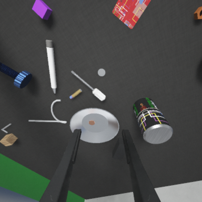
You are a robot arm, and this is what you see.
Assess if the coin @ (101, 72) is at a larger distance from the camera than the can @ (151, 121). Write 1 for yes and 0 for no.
1
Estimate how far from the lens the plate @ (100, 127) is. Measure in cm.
It's about 39.2 centimetres away.
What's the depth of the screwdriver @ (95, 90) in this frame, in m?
Approximately 0.296 metres.
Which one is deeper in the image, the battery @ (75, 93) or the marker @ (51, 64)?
The battery sits farther back.
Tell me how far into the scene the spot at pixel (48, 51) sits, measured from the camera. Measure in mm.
The spot at pixel (48, 51) sits about 250 millimetres away.
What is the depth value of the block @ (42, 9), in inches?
Approximately 8.0 inches.
